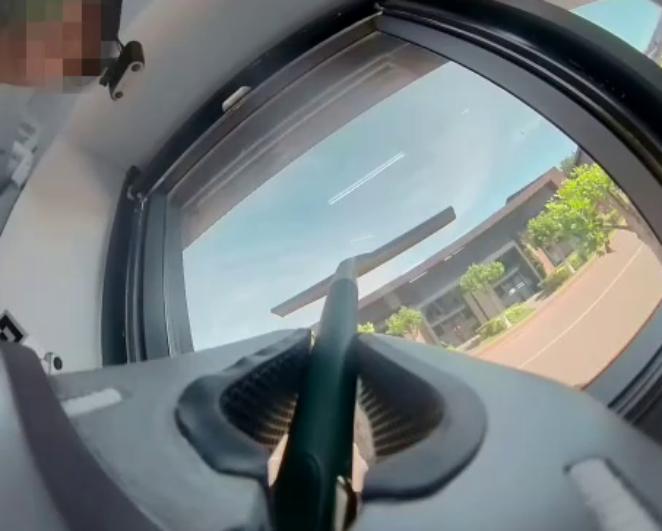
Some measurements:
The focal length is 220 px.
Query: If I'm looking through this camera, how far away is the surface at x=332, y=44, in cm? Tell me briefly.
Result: The surface at x=332, y=44 sits 33.8 centimeters from the camera.
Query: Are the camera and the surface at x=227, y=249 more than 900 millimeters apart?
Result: no
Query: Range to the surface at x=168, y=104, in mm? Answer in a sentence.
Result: From the viewpoint of this photo, the surface at x=168, y=104 is 400 millimeters away.
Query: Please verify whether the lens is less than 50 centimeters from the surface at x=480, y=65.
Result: yes
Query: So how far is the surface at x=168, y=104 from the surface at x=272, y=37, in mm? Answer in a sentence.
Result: The direct distance between the surface at x=168, y=104 and the surface at x=272, y=37 works out to 322 millimeters.
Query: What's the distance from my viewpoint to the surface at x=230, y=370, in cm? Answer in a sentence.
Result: The surface at x=230, y=370 lies at roughly 6.7 centimeters from the camera.
